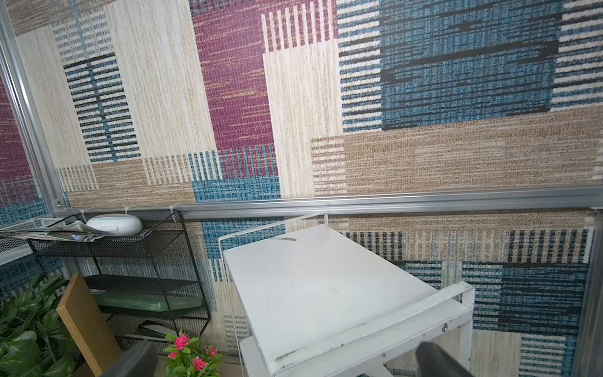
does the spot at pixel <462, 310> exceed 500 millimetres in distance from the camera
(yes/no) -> no
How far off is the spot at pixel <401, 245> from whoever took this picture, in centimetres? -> 57.5 centimetres
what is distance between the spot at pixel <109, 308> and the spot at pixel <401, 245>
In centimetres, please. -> 66.5 centimetres
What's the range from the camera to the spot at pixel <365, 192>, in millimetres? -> 562 millimetres
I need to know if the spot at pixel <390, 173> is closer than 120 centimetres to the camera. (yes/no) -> yes
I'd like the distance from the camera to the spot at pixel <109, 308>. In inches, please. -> 23.0 inches
